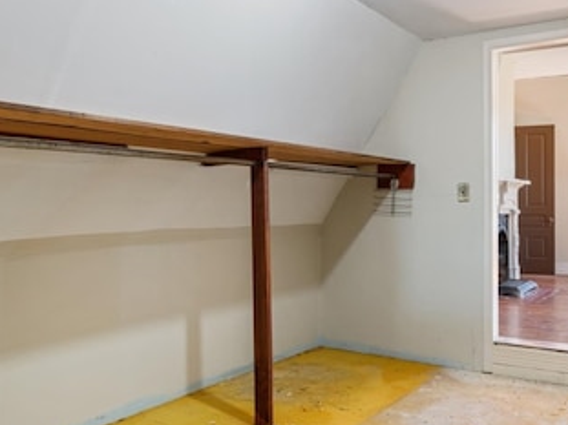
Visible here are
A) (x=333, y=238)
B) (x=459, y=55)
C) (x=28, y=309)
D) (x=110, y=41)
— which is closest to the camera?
(x=110, y=41)

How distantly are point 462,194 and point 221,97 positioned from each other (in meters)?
1.76

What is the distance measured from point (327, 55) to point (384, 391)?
79.7 inches

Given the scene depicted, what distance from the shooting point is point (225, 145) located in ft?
9.16

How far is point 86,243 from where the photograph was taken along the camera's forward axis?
3058 mm

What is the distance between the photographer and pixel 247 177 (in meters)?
3.64

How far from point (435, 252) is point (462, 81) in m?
1.18

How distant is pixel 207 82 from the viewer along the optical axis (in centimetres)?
283

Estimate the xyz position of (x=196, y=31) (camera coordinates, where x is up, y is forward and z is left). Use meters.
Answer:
(0.78, 2.58, 0.37)

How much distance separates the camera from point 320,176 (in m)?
4.08

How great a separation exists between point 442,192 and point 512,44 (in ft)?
3.47

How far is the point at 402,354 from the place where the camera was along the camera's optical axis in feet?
13.3

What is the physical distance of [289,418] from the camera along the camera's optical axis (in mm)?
3069

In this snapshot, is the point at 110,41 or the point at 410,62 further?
the point at 410,62

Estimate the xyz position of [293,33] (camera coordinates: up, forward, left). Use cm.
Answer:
(92, 300, -6)

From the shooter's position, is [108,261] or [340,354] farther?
[340,354]

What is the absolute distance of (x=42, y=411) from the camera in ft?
9.46

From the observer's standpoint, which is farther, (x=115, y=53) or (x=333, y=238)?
(x=333, y=238)

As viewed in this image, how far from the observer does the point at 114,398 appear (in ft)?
10.4

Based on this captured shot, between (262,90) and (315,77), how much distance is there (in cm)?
40

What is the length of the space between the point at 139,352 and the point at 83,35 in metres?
1.77

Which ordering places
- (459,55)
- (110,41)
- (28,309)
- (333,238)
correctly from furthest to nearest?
1. (333,238)
2. (459,55)
3. (28,309)
4. (110,41)

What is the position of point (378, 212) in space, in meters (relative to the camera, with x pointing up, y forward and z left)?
(0.00, 4.18, -0.71)
